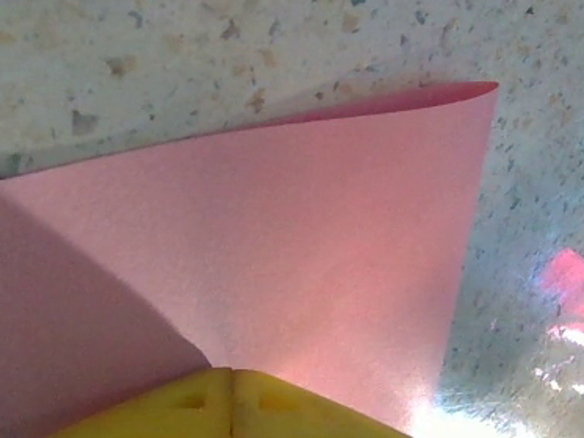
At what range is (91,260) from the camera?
0.229 ft

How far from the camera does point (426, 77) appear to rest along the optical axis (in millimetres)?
100

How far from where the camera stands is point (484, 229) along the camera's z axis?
13.3 centimetres

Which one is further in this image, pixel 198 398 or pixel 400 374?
pixel 400 374

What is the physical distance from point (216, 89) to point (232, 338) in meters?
0.04

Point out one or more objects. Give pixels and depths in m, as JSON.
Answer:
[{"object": "pink sheet", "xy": [254, 221], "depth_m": 0.086}]

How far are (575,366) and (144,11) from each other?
19.6 cm

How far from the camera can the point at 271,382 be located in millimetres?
86

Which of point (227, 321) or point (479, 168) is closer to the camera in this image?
point (227, 321)

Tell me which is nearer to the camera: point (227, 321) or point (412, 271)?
point (227, 321)

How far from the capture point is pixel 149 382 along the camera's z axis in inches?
3.30

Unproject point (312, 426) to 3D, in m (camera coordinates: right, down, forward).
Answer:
(0.002, 0.024, 0.074)

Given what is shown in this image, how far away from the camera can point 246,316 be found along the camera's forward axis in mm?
92

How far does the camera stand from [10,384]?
69mm

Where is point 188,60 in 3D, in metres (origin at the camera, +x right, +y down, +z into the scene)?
(-0.012, -0.018, 0.069)

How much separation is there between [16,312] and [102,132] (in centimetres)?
2.2

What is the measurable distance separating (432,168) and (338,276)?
26 mm

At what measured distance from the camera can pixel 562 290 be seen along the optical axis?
177 mm
